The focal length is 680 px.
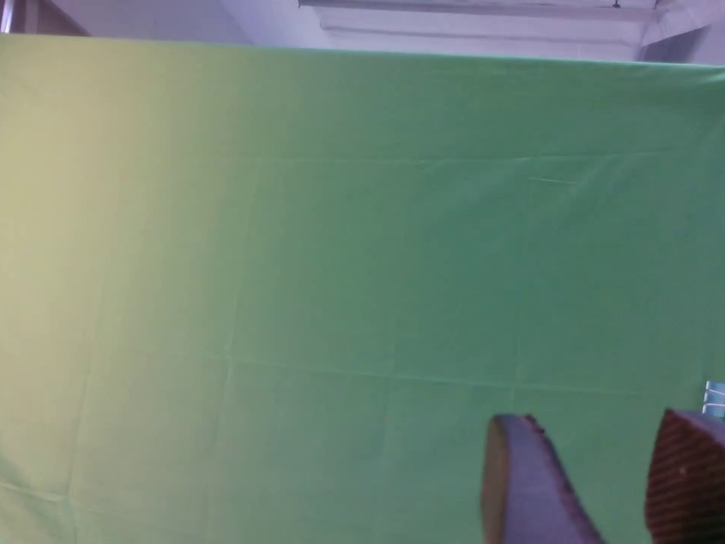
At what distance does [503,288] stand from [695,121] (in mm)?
249

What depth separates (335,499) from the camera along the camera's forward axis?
705 millimetres

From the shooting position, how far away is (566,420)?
26.29 inches

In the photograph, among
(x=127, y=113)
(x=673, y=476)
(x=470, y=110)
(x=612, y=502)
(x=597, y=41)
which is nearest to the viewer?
(x=673, y=476)

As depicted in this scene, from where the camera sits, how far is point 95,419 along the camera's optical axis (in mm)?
795

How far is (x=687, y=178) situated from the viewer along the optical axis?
2.250ft

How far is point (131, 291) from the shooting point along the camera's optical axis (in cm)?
82.2

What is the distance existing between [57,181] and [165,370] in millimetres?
304

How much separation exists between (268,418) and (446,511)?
0.211 meters

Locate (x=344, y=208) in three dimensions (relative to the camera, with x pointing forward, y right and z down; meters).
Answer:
(0.776, -0.020, -0.072)

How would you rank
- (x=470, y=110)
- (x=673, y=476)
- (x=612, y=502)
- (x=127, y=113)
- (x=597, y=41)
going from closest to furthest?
(x=673, y=476), (x=612, y=502), (x=470, y=110), (x=127, y=113), (x=597, y=41)

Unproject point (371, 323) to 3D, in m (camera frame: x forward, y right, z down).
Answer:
(0.738, 0.009, 0.055)

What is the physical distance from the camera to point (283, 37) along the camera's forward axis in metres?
2.946

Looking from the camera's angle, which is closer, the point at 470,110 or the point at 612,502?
the point at 612,502

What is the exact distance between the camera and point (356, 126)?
2.603 ft

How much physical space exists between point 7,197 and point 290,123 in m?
0.401

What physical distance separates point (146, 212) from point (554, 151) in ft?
1.593

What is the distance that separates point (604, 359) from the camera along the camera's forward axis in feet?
2.205

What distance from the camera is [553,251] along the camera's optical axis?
27.77 inches

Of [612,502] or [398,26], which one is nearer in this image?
[612,502]

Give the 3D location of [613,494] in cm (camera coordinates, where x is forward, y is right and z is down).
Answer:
(64.4, 23.4, 20.8)

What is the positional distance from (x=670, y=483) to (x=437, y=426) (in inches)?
23.83
